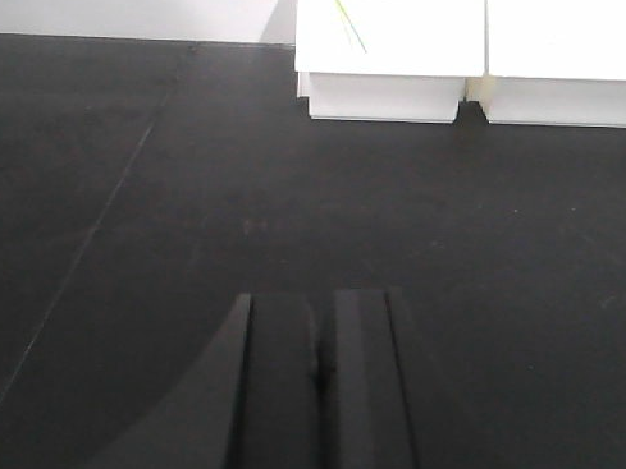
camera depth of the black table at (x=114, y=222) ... 41.8 centimeters
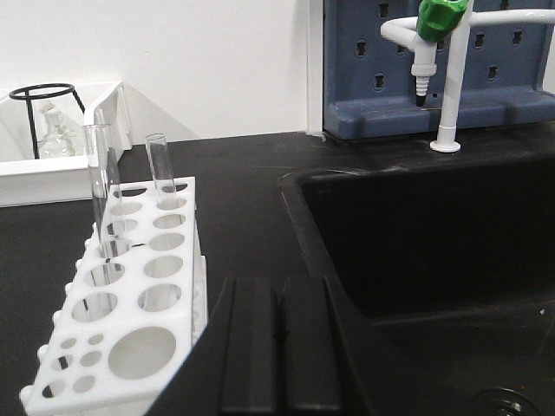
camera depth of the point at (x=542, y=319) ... 66.2 centimeters
